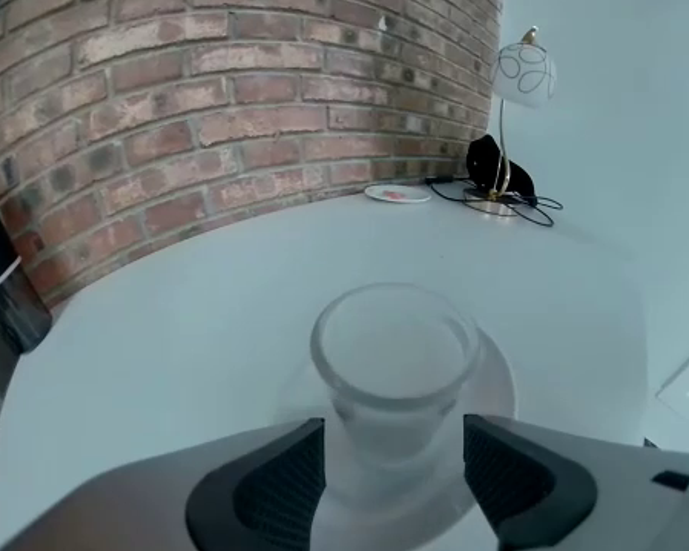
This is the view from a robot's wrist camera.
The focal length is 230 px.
**What's the distance from my viewpoint to pixel (375, 244)?**
approximately 0.314 m

**Next: depth of the small plate at (396, 194) minus depth of the white dish at (505, 381).**
approximately 0.391 m

**what depth is pixel (253, 296) at**
approximately 0.236 m

